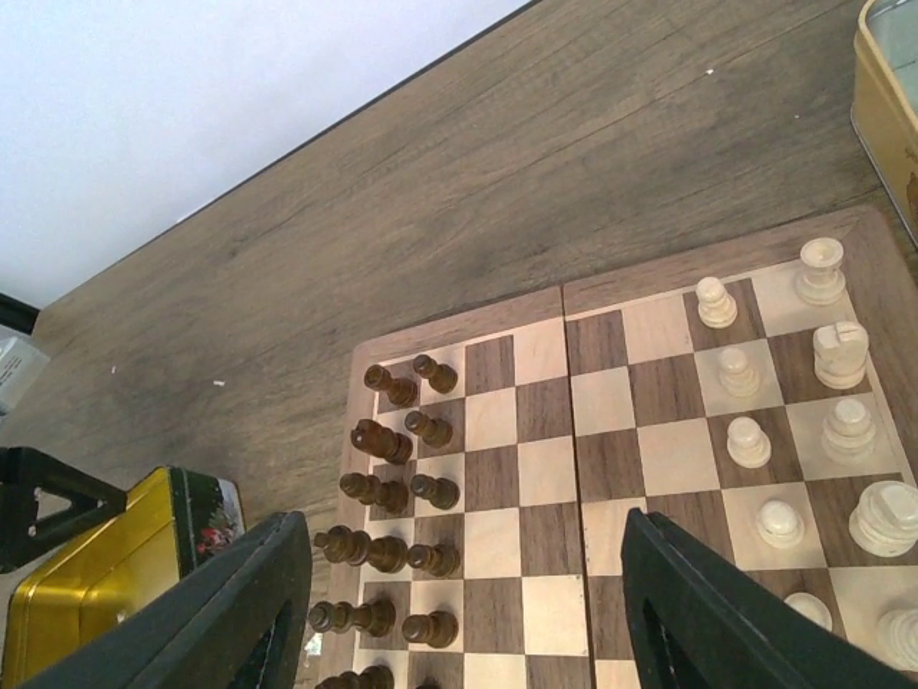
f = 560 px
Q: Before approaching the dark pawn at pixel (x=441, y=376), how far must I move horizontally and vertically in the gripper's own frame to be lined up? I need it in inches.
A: left by 0.5 in / down by 2.9 in
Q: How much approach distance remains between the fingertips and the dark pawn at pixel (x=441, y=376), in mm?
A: 197 mm
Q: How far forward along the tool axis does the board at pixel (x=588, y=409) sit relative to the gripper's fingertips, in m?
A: 0.156 m
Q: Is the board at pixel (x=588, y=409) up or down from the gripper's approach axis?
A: down
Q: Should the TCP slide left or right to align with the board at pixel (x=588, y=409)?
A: right
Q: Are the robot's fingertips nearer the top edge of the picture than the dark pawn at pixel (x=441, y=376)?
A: no
